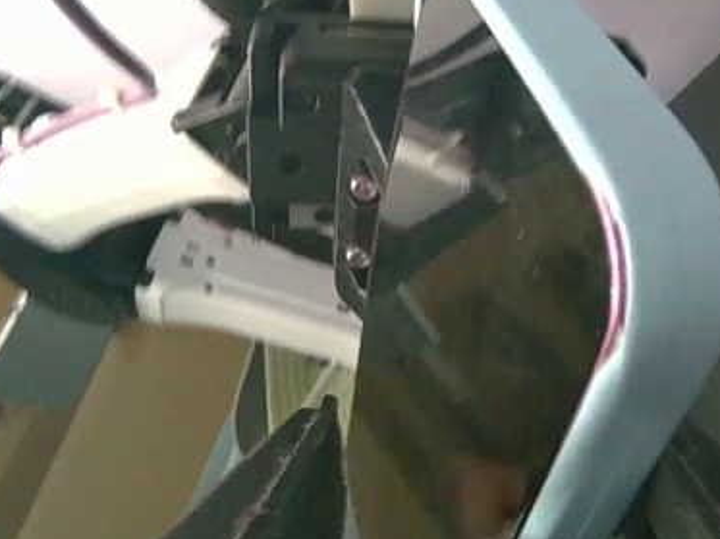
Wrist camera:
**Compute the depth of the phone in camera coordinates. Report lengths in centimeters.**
7.8

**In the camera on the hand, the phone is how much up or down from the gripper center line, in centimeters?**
up by 2.5

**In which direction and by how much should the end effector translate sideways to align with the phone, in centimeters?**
right by 0.6

